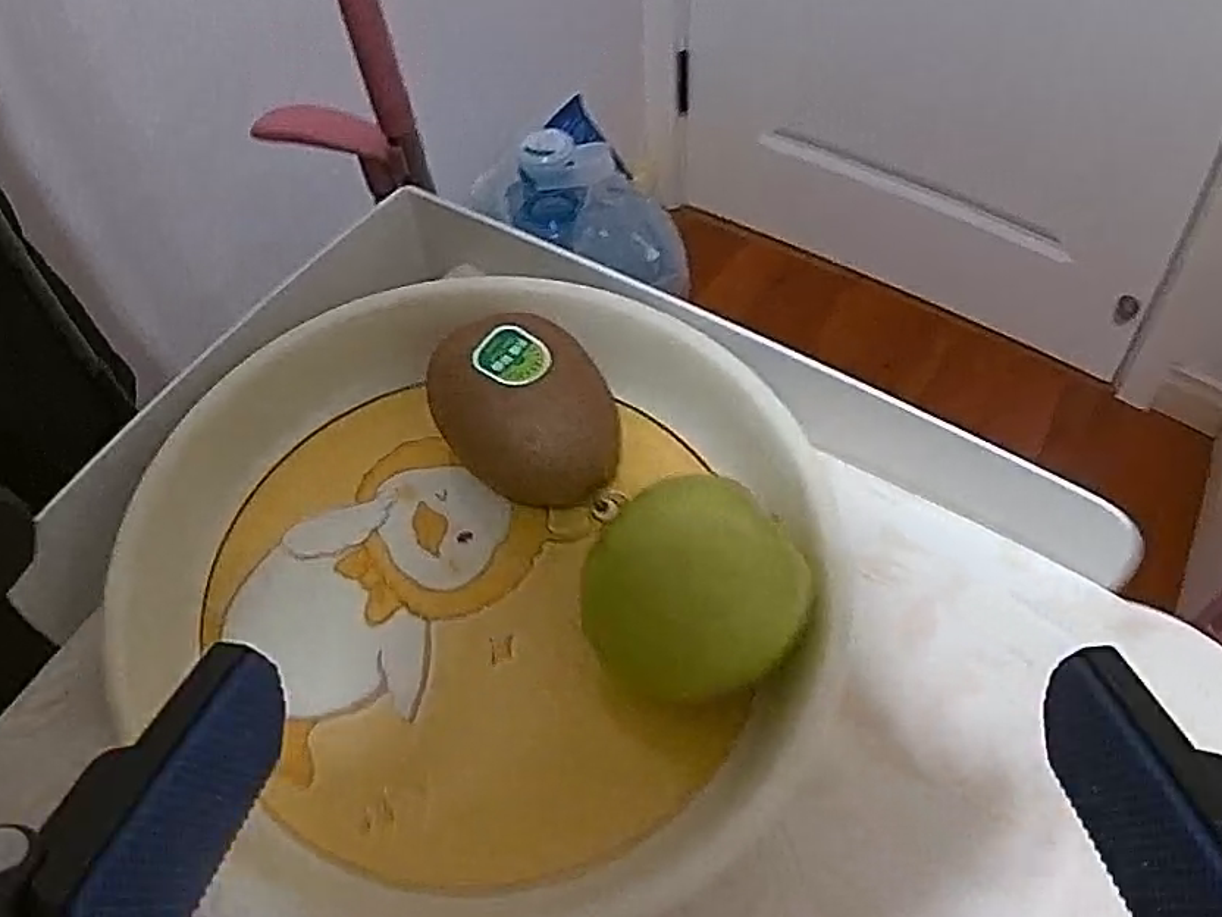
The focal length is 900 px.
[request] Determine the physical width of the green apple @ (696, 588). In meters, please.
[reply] 0.057 m
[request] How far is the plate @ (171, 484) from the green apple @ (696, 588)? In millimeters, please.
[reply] 157 mm
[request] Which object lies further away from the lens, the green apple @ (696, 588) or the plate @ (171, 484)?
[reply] The plate
